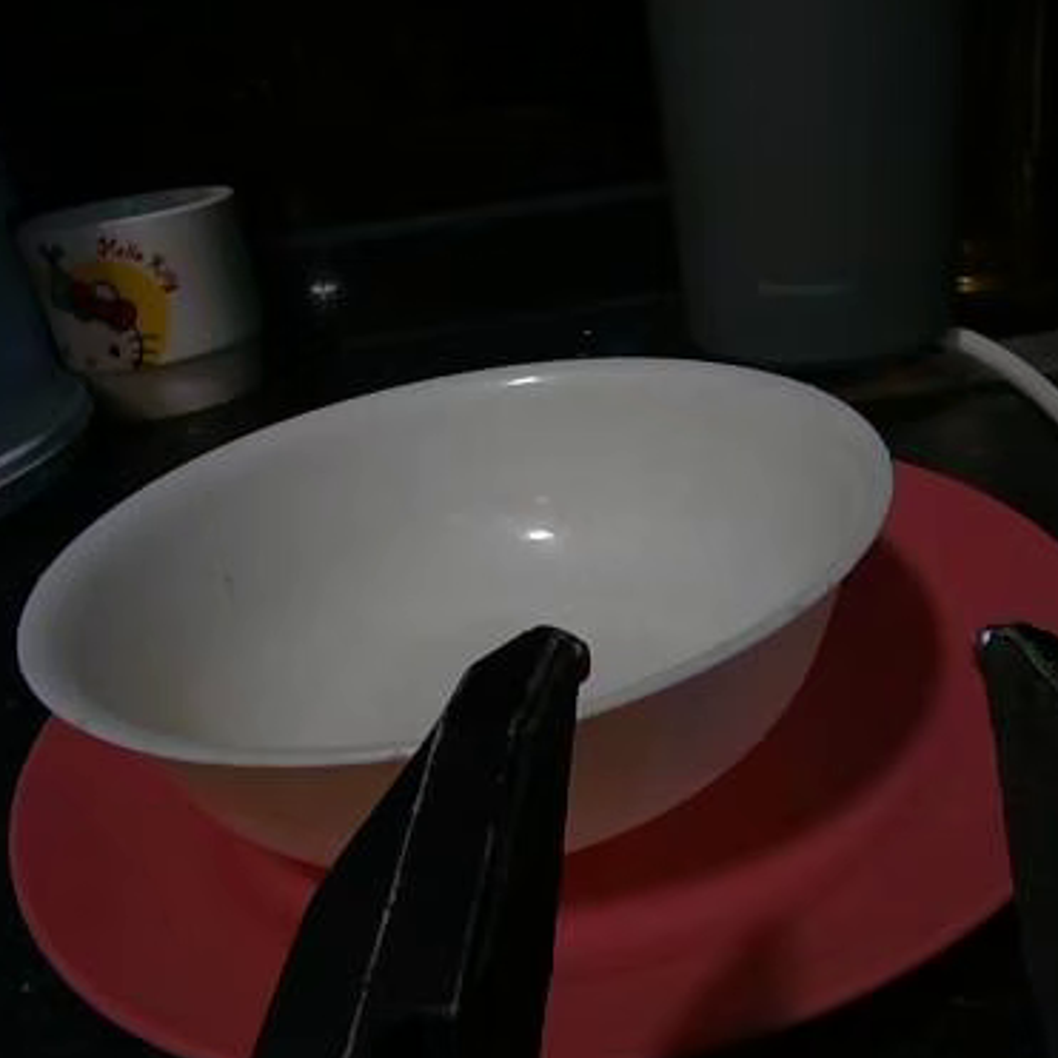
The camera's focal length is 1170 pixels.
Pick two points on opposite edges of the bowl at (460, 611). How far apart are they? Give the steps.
Real size ~ 13.4 cm
Edges: (17, 641), (837, 586)
Apparent size = sqrt((837 - 17)**2 + (641 - 586)**2) = 822 px
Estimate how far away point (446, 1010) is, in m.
0.07
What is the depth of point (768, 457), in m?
0.25
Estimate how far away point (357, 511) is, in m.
0.27
